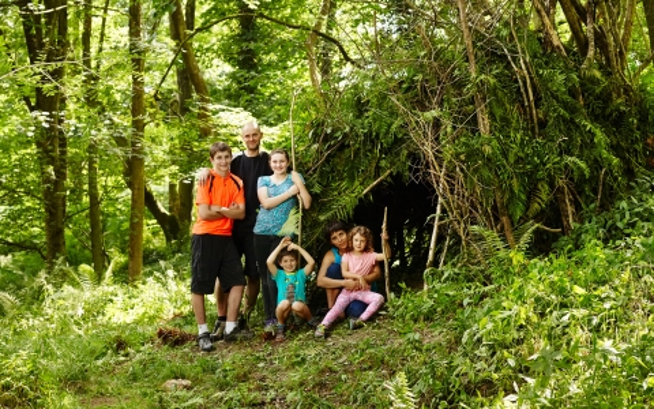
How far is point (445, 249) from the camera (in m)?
6.418
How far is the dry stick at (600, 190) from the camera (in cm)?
637.7
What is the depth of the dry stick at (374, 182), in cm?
689.5
